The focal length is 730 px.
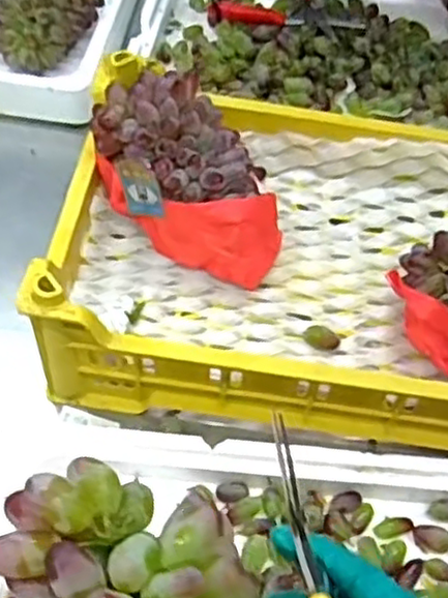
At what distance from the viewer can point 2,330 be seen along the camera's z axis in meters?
0.693

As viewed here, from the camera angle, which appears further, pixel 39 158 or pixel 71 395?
pixel 39 158

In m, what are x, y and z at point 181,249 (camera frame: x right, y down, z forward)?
(-0.038, -0.043, 0.663)

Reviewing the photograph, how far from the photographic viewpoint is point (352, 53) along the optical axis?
93.8 cm

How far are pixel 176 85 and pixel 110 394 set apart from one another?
0.276 metres

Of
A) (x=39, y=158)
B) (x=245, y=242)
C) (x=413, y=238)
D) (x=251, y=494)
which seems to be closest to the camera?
(x=251, y=494)

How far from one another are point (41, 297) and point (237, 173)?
0.211 meters

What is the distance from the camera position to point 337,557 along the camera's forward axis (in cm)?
29.1

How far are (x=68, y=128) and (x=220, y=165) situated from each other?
0.278 m

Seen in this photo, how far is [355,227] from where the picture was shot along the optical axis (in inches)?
29.34

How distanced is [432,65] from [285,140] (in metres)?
0.314

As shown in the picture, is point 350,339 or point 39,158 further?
point 39,158

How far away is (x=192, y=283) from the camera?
67.6 centimetres

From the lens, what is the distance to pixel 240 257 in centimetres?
64.6

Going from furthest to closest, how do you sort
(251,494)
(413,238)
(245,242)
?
(413,238) → (245,242) → (251,494)

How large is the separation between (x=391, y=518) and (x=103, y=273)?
1.083 feet

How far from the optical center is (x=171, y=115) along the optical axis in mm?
658

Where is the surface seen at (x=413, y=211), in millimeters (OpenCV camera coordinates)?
(195, -88, 756)

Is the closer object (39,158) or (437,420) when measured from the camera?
(437,420)

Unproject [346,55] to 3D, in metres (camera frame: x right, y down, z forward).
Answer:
(0.152, -0.298, 0.936)

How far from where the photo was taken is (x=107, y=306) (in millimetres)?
638

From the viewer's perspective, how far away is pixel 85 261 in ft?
2.199

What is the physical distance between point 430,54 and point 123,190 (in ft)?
1.802
